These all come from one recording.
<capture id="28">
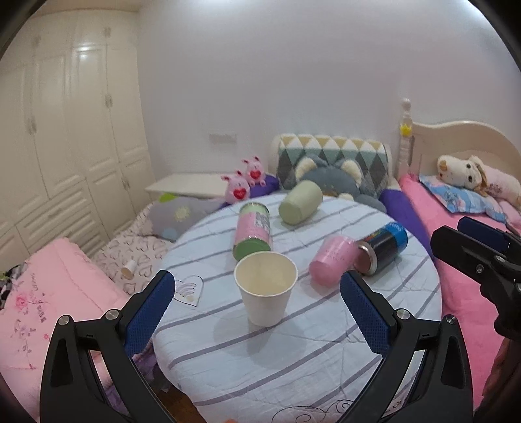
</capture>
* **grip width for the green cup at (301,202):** 8cm
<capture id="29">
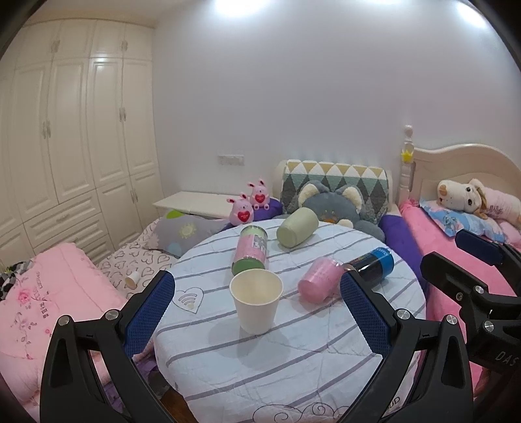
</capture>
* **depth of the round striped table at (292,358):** 22cm
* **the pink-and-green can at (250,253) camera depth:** 37cm
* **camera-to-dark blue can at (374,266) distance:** 31cm
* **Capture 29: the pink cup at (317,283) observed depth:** 30cm
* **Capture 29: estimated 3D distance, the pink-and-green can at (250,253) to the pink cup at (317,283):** 14cm
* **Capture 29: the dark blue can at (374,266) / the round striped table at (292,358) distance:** 22cm
